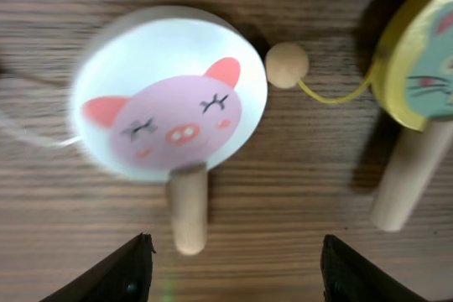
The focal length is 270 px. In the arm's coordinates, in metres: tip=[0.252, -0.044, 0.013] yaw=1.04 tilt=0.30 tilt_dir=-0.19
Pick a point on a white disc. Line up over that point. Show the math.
White disc: at (169, 91)
Where the gripper would land: (230, 188)
Offset right in the image ≈ -0.015 m
Offset up in the image ≈ 0.057 m
Image right, in the arm's axes = (cos(yaw), sin(yaw)) = (cos(1.04), sin(1.04)) = (0.506, 0.862)
Image up, in the arm's axes = (-sin(yaw), cos(yaw)) = (-0.862, 0.506)
Move = offset right × image right + offset up × image up = -0.015 × (0.506, 0.862) + 0.057 × (-0.862, 0.506) = (-0.057, 0.016) m
New position = tip + move = (0.252, -0.044) + (-0.057, 0.016) = (0.195, -0.028) m
Distance to move = √((-0.057)² + 0.016²) = 0.059 m
Lined up already (within 0.02 m)? 0.059 ≥ 0.02, so no
